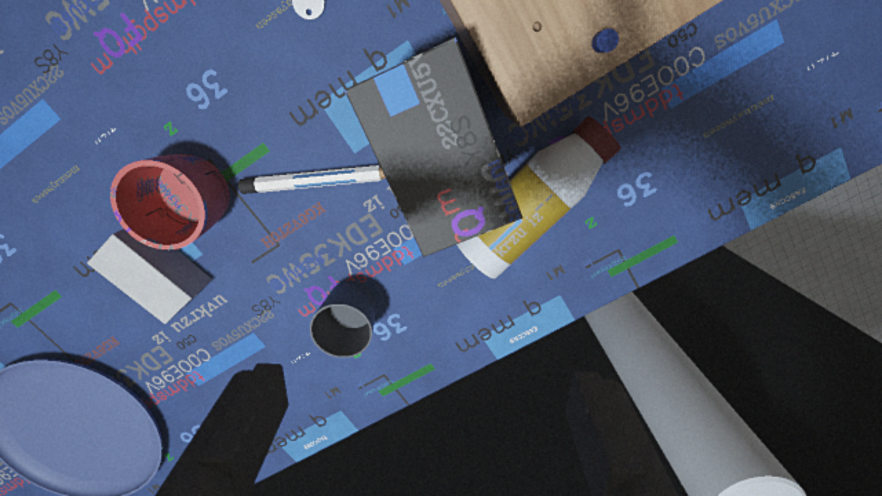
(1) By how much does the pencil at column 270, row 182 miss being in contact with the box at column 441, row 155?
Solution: approximately 0.5 cm
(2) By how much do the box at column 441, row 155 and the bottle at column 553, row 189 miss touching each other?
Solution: approximately 0.7 cm
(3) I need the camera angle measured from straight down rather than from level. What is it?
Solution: approximately 21°
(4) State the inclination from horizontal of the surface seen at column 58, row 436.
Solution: approximately 0°
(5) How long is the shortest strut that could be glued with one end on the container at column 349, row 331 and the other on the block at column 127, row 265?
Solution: approximately 8.8 cm
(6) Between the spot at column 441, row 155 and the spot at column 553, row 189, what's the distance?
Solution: approximately 10.7 cm
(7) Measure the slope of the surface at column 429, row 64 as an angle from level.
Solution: approximately 0°
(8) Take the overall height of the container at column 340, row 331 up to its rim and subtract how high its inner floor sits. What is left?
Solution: approximately 3.5 cm
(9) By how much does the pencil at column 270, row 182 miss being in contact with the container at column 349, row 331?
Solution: approximately 7.7 cm
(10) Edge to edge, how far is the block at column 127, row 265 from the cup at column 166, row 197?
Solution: approximately 1.7 cm
